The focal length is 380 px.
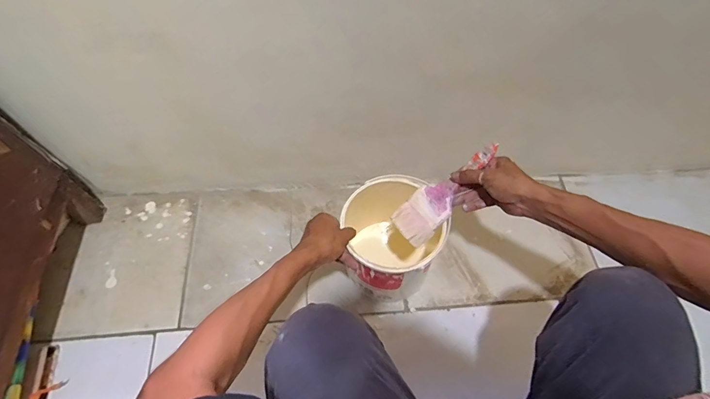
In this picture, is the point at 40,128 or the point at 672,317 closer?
the point at 672,317

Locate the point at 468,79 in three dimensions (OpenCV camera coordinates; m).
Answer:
(0.189, -0.201, 0.634)

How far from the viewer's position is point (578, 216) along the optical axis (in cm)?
47.9

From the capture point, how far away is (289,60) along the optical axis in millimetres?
625

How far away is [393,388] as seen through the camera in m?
0.403

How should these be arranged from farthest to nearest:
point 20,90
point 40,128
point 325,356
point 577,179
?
point 577,179
point 40,128
point 20,90
point 325,356

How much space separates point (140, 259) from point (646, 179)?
3.649 feet

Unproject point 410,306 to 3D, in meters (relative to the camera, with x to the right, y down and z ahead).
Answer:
(0.109, 0.210, 0.743)

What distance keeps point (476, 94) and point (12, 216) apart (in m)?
0.783

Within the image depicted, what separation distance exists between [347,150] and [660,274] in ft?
1.822

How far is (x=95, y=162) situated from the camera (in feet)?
2.510

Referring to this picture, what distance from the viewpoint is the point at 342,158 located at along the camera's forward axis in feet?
2.697

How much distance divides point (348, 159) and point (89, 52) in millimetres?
477

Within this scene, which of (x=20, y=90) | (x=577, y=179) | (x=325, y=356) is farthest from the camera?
(x=577, y=179)

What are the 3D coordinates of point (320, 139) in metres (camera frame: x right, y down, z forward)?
(-0.071, -0.123, 0.775)

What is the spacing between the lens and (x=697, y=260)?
1.319 ft

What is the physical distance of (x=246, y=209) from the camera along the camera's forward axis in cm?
84.7

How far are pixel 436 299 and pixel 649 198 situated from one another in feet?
1.751

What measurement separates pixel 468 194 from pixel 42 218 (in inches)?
28.69

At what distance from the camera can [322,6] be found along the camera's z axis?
54.4 cm

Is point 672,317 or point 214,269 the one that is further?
point 214,269

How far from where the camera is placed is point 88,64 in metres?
0.572

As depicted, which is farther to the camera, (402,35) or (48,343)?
(48,343)
